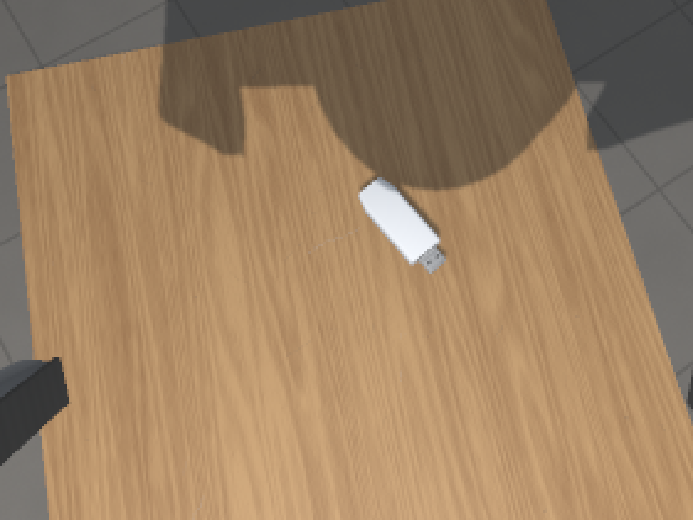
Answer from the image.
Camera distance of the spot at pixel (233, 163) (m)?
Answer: 0.225 meters
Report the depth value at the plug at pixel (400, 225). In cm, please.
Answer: 20.6 centimeters
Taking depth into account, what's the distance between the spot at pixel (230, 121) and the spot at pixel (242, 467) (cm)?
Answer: 12.9 centimeters
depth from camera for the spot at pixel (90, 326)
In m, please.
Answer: 0.216 meters
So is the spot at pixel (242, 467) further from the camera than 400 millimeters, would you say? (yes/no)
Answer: No
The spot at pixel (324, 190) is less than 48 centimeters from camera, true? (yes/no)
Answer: Yes
